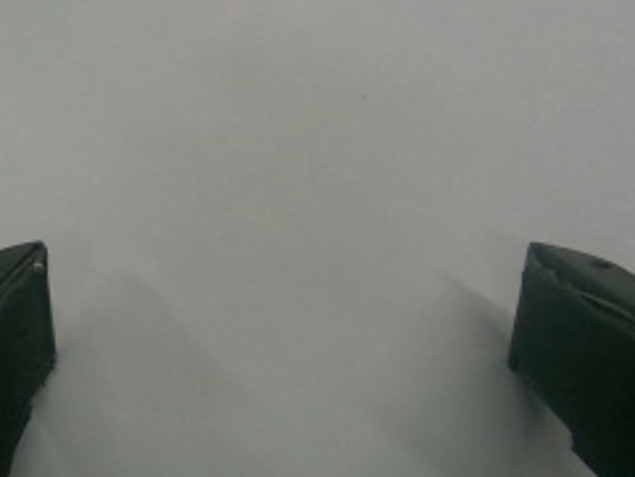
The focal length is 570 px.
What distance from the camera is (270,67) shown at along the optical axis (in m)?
0.14

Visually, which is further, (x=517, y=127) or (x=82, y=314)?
(x=517, y=127)

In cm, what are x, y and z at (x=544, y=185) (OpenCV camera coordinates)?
(5.1, -1.2, 14.0)

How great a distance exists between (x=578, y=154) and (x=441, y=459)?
0.08 metres

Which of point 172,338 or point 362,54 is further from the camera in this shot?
point 362,54

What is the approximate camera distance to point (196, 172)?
0.427 ft

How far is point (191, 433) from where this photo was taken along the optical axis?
0.348 feet

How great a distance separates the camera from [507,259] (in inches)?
5.18

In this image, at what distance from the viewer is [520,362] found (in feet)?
0.36

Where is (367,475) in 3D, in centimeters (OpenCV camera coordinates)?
(0.9, 4.4, 10.9)

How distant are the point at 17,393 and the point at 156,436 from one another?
0.04 m

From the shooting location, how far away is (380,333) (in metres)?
0.12

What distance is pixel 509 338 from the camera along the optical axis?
0.12 metres

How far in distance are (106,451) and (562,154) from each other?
0.395 feet

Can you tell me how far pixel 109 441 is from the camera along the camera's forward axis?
0.10 metres

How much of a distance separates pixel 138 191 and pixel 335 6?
0.07 meters

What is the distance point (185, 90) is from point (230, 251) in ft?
0.14

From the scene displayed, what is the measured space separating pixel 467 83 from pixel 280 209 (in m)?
0.06

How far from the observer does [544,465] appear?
0.12 m

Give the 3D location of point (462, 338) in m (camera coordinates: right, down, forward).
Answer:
(0.029, 0.021, 0.123)
